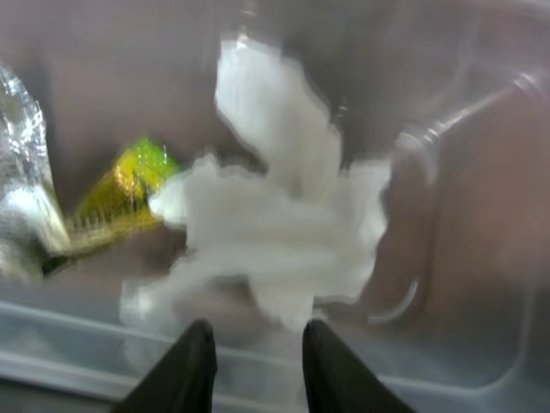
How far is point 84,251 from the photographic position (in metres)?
0.184

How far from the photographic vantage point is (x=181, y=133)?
7.87 inches

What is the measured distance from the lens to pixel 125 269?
0.623ft

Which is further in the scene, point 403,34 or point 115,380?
point 403,34

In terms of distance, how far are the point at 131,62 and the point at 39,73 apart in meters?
0.050

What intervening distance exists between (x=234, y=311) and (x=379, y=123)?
12.9 centimetres

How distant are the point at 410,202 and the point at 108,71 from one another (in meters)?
0.181

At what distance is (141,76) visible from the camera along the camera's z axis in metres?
0.201

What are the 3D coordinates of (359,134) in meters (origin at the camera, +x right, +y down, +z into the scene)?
(0.046, -0.040, 0.208)

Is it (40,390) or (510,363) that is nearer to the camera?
(40,390)

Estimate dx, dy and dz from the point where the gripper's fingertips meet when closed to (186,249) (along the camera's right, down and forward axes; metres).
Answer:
(-0.041, -0.012, 0.095)

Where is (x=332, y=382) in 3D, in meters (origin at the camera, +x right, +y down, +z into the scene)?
(0.010, 0.031, 0.066)

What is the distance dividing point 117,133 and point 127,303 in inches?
3.55

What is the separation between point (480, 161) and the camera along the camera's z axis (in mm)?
212

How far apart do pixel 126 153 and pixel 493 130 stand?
20.4 centimetres

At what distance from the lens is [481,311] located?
204 millimetres

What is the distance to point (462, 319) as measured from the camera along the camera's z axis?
0.203 metres

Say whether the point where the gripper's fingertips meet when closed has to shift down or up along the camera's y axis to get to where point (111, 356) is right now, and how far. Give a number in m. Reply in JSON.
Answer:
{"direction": "down", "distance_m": 0.042}

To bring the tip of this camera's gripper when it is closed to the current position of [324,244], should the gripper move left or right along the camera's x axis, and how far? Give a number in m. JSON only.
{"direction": "right", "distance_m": 0.028}

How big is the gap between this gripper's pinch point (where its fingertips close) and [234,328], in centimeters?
10.1

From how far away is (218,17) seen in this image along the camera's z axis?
20.8 cm

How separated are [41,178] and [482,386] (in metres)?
0.258

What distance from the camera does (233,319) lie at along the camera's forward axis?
0.191 m

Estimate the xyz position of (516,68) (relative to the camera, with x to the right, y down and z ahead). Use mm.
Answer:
(139, -80, 220)
